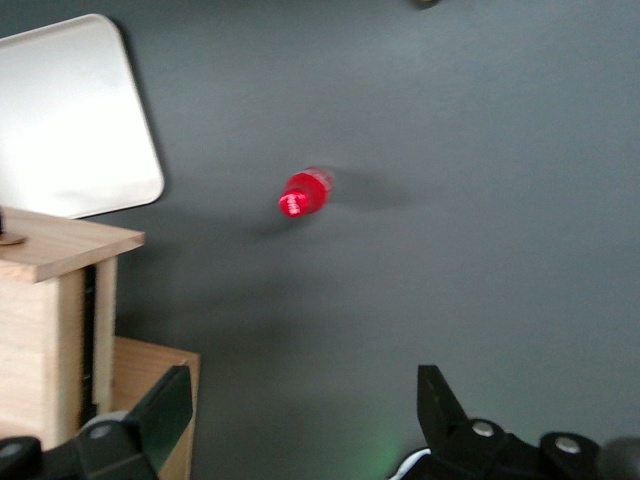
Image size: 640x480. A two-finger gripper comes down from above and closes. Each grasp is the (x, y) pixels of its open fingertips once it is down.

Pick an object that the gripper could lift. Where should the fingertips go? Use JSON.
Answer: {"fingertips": [[285, 178], [322, 215]]}

